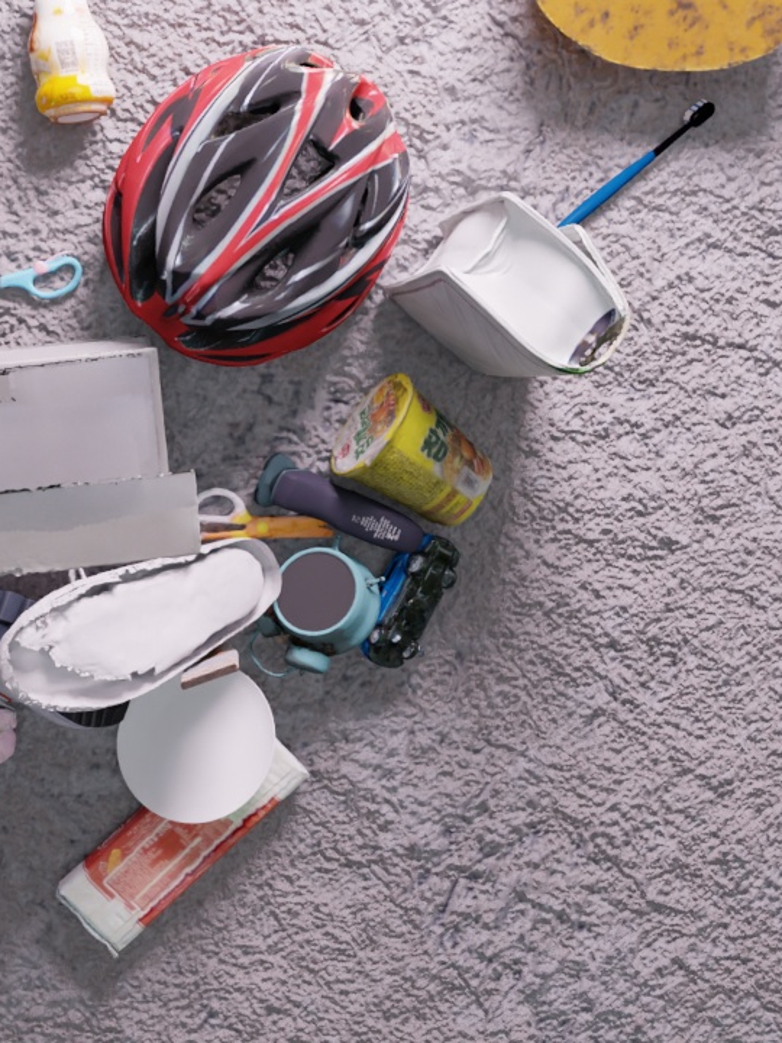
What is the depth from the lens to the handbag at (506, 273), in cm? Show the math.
Opposite edges: (444, 220), (603, 364)
Physical size across the line of sight ~ 16.5 cm
Size in pixels = sqrt((603 - 444)**2 + (364 - 220)**2) = 215 px
Focal length ~ 1330 px
Distance from the camera = focal length * physical size / size in pixels = 1330 * 16.5 / 215 = 102.1 cm
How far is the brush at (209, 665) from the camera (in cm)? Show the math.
Opposite edges: (179, 678), (239, 656)
Physical size across the line of sight ~ 5.0 cm
Size in pixels = sqrt((239 - 179)**2 + (678 - 656)**2) = 64 px
Distance from the camera = focal length * physical size / size in pixels = 1330 * 5.0 / 64 = 103.9 cm
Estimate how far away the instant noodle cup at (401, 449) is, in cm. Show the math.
Opposite edges: (351, 414), (481, 501)
Physical size across the line of sight ~ 12.8 cm
Size in pixels = sqrt((481 - 351)**2 + (501 - 414)**2) = 156 px
Distance from the camera = focal length * physical size / size in pixels = 1330 * 12.8 / 156 = 109.1 cm
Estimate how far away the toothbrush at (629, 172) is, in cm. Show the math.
Opposite edges: (561, 227), (712, 102)
Physical size across the line of sight ~ 16.5 cm
Size in pixels = sqrt((712 - 561)**2 + (227 - 102)**2) = 196 px
Distance from the camera = focal length * physical size / size in pixels = 1330 * 16.5 / 196 = 112.0 cm
